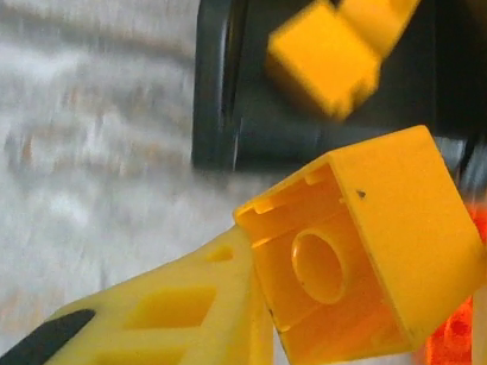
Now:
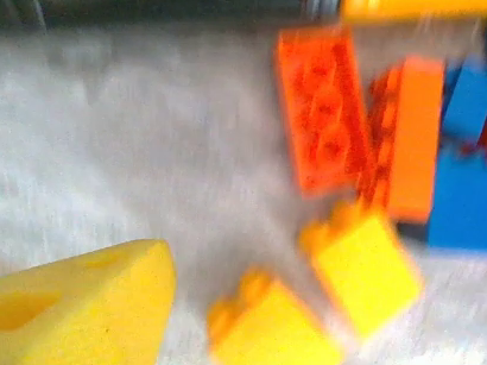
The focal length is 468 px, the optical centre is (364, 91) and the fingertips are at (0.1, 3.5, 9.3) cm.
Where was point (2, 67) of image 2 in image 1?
[180, 188]
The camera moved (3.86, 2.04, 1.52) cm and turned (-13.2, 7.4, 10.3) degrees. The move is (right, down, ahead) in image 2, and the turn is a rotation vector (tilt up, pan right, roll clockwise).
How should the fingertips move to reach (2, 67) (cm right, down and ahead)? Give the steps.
Same point in image 1: (180, 188)
Lens distortion: small
Without the rotation = (180, 188) rotated by (13.2, -7.4, -10.3) degrees = (125, 119)
Shift in x = 125 - 2 = 123 px
Pixels from centre = 125 - 364 = -239 px
Depth = (focal length * move right - pixels from centre * move ahead) / shift = (468 * 3.86 - (-239) * 1.52) / 123 = (1806.48 - (-363.28)) / 123 = 2169.76 / 123 = 17.6 cm
Right of the camera ~ -13.8 cm
Down from the camera ~ -0.9 cm
From the fingertips = (right, down, depth) - fingertips = (-13.8, -0.9, 17.6) - (0.1, 3.5, 9.3) = (-13.9, -4.4, 8.3) cm
Would closing now pinch that exact spot? no
